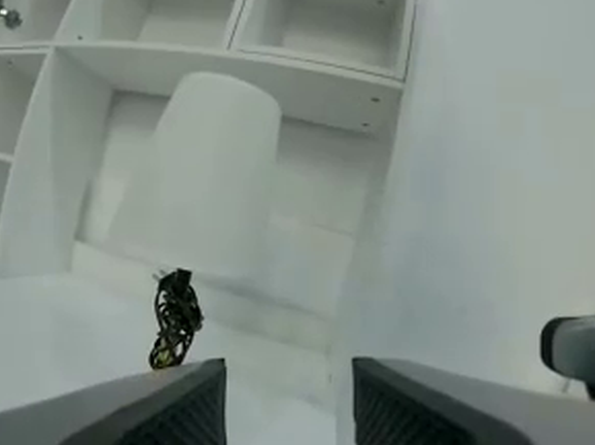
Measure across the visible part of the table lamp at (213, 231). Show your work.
True size ≈ 13.3 cm
Edges: (126, 189), (261, 255)
Size in the image = √((261 − 126)² + (255 − 189)²) = 150 px
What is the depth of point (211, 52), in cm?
47.3
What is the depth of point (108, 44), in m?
0.502
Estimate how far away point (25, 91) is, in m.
0.697
